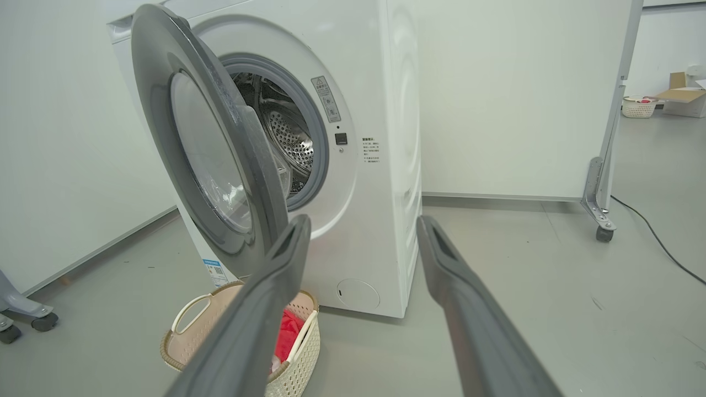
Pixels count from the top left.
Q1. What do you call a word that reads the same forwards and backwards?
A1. A palindrome

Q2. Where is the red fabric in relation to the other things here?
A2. The red fabric is inside the basket on the floor in front of the white machine.

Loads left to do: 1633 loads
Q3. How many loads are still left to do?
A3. There are 1633 loads left to do.

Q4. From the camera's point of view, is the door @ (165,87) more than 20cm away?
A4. yes

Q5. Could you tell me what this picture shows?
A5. It shows a gripper's view of a white washing machine with its round door open and a laundry basket on the grey floor in front of it.

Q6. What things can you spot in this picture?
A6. I can see a front-loading washing machine, woven-looking baskets, red fabric, white panels on wheeled stands, a cardboard box, a black cable and two gripper fingers.

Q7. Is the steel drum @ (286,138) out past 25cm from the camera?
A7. yes

